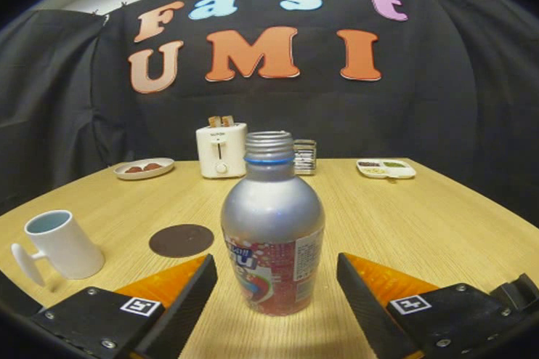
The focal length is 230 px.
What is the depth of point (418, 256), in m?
0.25
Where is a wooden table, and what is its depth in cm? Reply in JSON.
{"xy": [416, 227], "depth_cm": 32.9}
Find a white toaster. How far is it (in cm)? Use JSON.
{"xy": [221, 150], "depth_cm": 64.7}
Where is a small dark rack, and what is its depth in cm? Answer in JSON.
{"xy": [306, 157], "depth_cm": 65.9}
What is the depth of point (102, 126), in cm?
91.0
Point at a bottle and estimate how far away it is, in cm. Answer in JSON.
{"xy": [273, 227], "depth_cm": 13.9}
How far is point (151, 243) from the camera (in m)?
0.32
